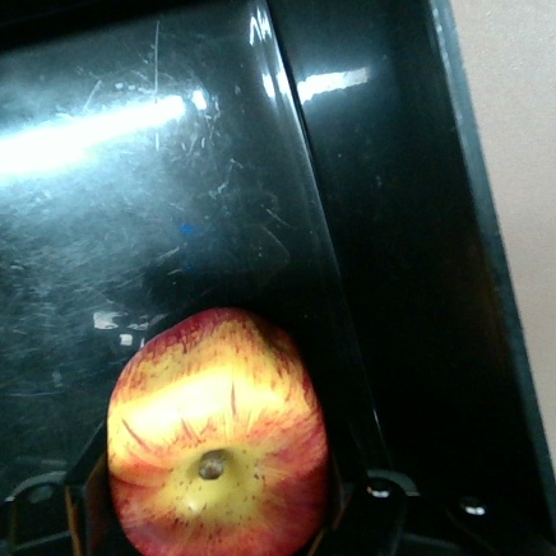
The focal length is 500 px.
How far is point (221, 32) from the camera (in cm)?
17.9
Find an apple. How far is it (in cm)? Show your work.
Position in the image: (219, 446)
Edge pixels: (107, 432), (325, 432)
Apparent span = 325 - 107 = 218 px
Real span ~ 5.8 cm
Distance = focal length * real span / apparent span = 500 * 5.8 / 218 = 13.3 cm
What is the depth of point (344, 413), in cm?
19.8
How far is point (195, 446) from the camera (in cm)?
12.5
